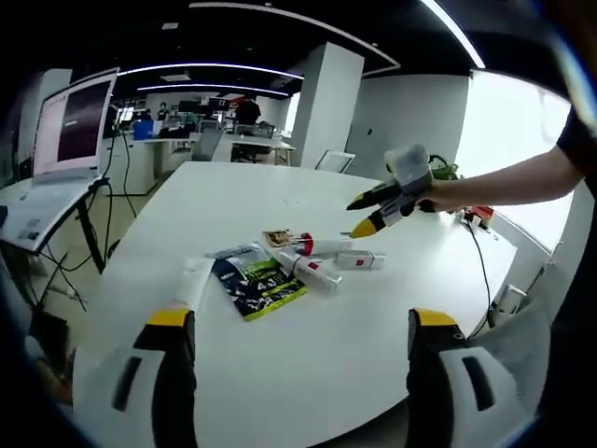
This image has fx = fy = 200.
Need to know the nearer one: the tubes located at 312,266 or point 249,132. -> The tubes located at 312,266.
